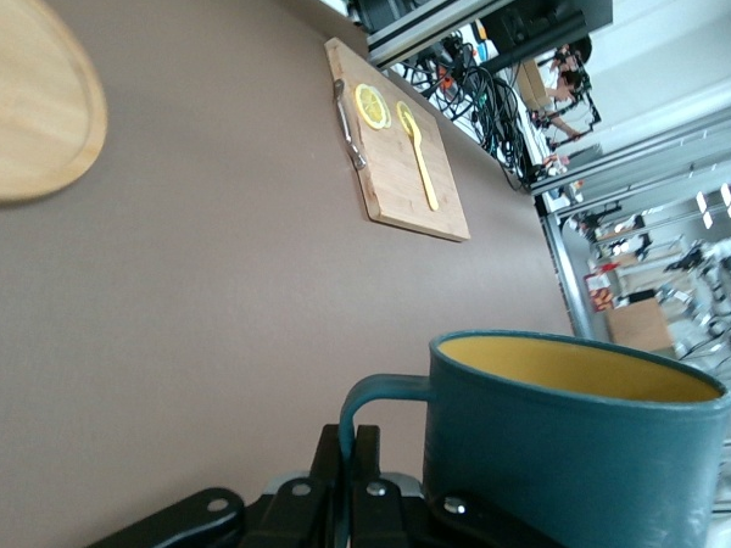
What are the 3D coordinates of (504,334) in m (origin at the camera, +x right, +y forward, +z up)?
(0.051, 0.169, -0.022)

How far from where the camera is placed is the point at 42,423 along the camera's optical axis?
214 mm

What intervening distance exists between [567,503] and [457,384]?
0.115 feet

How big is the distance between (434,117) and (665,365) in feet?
2.774

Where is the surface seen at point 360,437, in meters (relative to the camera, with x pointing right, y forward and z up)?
(-0.002, 0.149, -0.052)

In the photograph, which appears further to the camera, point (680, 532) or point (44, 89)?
point (44, 89)

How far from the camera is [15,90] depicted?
241mm

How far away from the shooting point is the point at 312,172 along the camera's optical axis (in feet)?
1.559

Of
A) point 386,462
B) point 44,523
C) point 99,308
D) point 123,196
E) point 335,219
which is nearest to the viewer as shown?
point 44,523

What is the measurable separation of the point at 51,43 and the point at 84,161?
0.069 metres

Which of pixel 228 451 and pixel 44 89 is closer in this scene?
pixel 44 89

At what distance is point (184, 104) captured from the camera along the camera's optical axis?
0.349m

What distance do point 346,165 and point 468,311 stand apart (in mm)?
339

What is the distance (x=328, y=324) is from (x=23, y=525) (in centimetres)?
25.4

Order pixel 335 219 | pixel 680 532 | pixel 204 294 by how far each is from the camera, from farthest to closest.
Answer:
pixel 335 219 > pixel 204 294 > pixel 680 532

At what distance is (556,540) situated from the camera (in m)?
0.104

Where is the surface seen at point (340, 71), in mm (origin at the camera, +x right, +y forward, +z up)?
(-30, 571, 246)

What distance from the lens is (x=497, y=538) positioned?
0.096 metres

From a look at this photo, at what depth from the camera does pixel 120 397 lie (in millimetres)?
246

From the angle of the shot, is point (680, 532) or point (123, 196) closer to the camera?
point (680, 532)

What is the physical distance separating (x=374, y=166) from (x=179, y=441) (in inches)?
15.32

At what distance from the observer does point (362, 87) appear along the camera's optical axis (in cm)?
58.8

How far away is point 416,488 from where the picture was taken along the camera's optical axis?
0.130m
